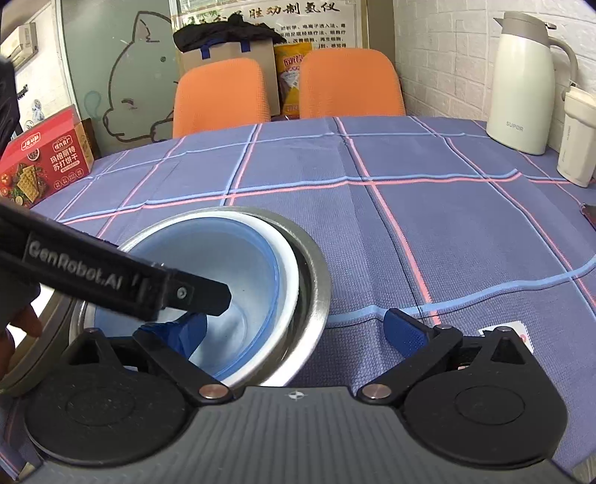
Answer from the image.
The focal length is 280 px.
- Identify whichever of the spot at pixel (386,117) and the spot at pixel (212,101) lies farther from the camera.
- The spot at pixel (212,101)
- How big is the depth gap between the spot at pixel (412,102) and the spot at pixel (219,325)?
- 0.907 metres
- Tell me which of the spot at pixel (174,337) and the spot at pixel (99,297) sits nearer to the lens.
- The spot at pixel (99,297)
